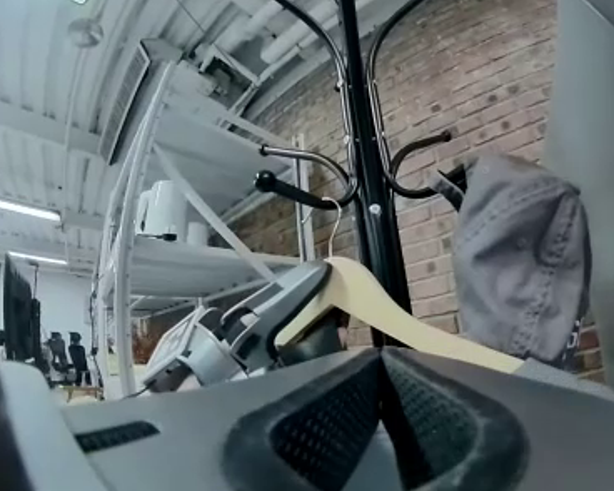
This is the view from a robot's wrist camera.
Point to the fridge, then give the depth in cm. I can't spot any fridge.
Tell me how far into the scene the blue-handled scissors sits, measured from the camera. No blue-handled scissors in view, so I can't say.
